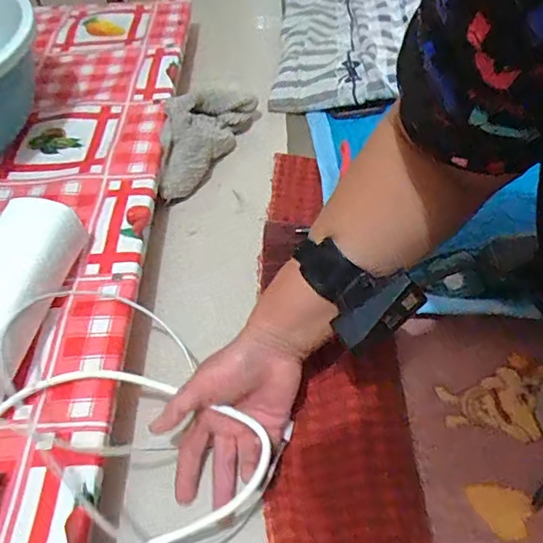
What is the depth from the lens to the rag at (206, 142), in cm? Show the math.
Edge pixels: (254, 96), (163, 200)
True size parallel to the image plane ≈ 18.3 cm
Size in the image = √((254 − 163)² + (200 − 96)²) = 138 px
Focal length ≈ 530 px
Depth = focal length × true size / size in the image = 530 × 18.3 / 138 = 70.3 cm
